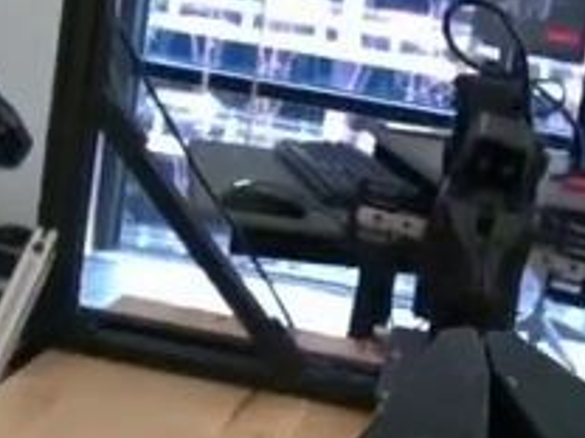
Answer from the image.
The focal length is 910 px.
[request] In the actual world, the spot at pixel <471, 268> is how far from the spot at pixel <232, 228>?
[reply] 0.67 m.
[request] need distance the spot at pixel <237, 88> to the spot at pixel <139, 138>
[reply] 3.02 m.
[request] Tell me if the spot at pixel <172, 189> is nearer to the camera than 0.64 m. Write 1 for yes and 0 for no.
[reply] 0
